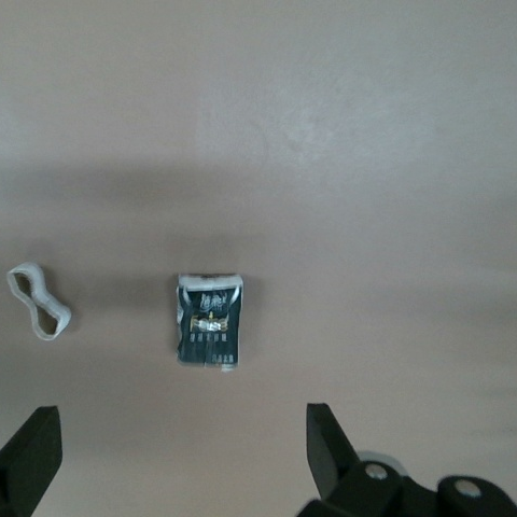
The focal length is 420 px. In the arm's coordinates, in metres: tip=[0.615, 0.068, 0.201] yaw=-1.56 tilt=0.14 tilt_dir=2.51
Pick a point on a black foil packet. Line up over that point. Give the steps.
Black foil packet: at (210, 298)
Where the gripper would land: (215, 278)
Error right in the image ≈ -0.004 m
Error up in the image ≈ -0.016 m
Image right, in the arm's axes = (cos(yaw), sin(yaw)) = (cos(-1.56), sin(-1.56)) = (0.011, -1.000)
Image up, in the arm's axes = (-sin(yaw), cos(yaw)) = (1.000, 0.011)
Move = error right × image right + error up × image up = -0.004 × (0.011, -1.000) + (-0.016) × (1.000, 0.011) = (-0.016, 0.004) m
New position = tip + move = (0.615, 0.068) + (-0.016, 0.004) = (0.599, 0.072) m
Distance to move = √((-0.016)² + 0.004²) = 0.016 m
Already lined up (within 0.02 m)? 0.016 < 0.02, so yes
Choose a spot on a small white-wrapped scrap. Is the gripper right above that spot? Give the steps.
Small white-wrapped scrap: at (50, 315)
Where the gripper would land: (215, 278)
Error right in the image ≈ -0.151 m
Error up in the image ≈ -0.037 m
Image right, in the arm's axes = (cos(yaw), sin(yaw)) = (cos(-1.56), sin(-1.56)) = (0.011, -1.000)
Image up, in the arm's axes = (-sin(yaw), cos(yaw)) = (1.000, 0.011)
Move = error right × image right + error up × image up = -0.151 × (0.011, -1.000) + (-0.037) × (1.000, 0.011) = (-0.039, 0.151) m
New position = tip + move = (0.615, 0.068) + (-0.039, 0.151) = (0.576, 0.219) m
Distance to move = √((-0.039)² + 0.151²) = 0.156 m
Lined up (within 0.02 m)? 0.156 ≥ 0.02, so no
